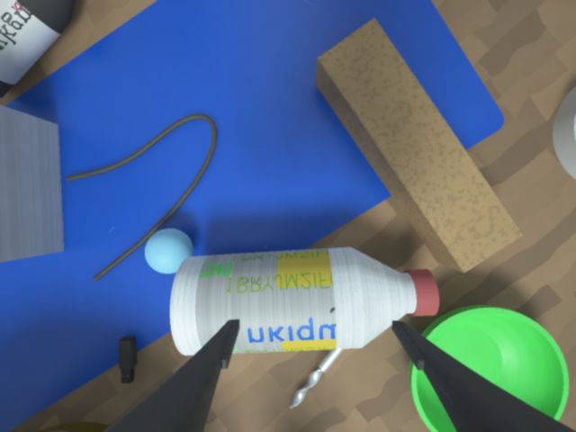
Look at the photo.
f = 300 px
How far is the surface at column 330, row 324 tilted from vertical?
78 degrees.
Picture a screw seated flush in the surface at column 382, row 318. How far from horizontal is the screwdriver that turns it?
54 degrees.
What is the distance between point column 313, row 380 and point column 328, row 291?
4.1in.
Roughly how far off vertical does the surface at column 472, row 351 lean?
90 degrees.
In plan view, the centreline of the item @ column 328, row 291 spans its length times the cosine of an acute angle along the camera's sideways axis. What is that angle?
4 degrees.
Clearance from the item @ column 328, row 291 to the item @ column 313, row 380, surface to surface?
0.6in.
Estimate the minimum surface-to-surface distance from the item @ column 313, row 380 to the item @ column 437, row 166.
3.6in.
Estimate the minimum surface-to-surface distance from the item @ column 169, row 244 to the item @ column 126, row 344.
2.5in.
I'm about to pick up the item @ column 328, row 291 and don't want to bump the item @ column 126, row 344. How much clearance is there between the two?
2.4in.
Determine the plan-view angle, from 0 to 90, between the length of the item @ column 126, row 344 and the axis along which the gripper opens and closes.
89 degrees.
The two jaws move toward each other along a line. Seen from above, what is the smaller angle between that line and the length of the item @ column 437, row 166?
55 degrees.
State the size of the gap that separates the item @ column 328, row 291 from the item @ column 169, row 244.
0.2in.
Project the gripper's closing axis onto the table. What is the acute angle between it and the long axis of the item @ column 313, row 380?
53 degrees.
